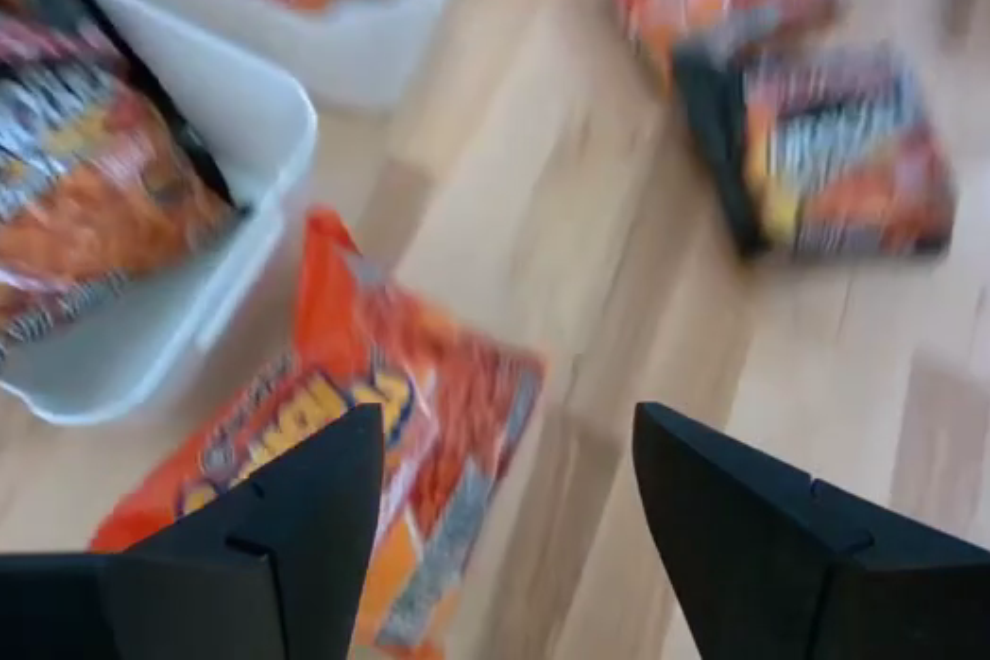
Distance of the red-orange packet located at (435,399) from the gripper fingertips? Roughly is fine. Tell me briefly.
From the end effector fingertips to the red-orange packet located at (435,399) it is 5 inches.
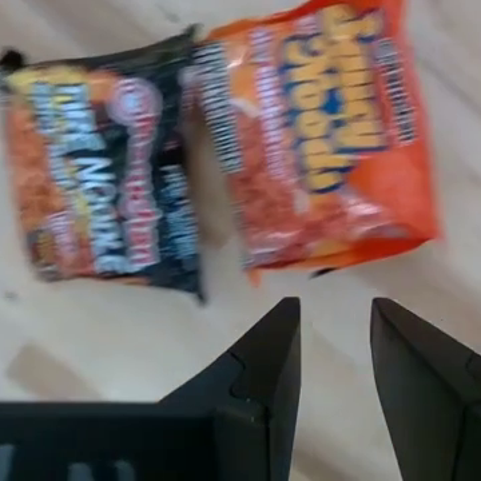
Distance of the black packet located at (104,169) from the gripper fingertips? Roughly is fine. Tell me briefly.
From the end effector fingertips to the black packet located at (104,169) it is 7 inches.
